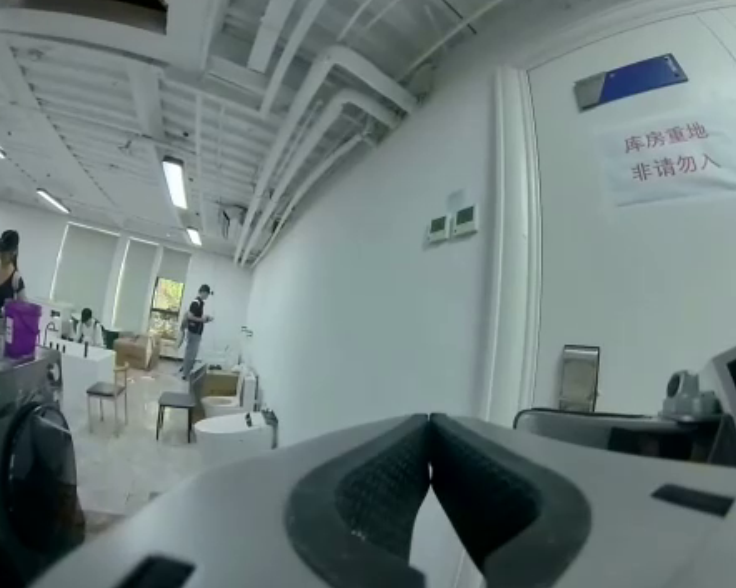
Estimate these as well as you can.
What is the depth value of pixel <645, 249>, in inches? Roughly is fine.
11in
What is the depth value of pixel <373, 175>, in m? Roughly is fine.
1.31m
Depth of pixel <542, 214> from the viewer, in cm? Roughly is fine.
48cm
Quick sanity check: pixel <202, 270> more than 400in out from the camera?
No
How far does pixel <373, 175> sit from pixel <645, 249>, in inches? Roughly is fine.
50in
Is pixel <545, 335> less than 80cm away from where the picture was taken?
Yes
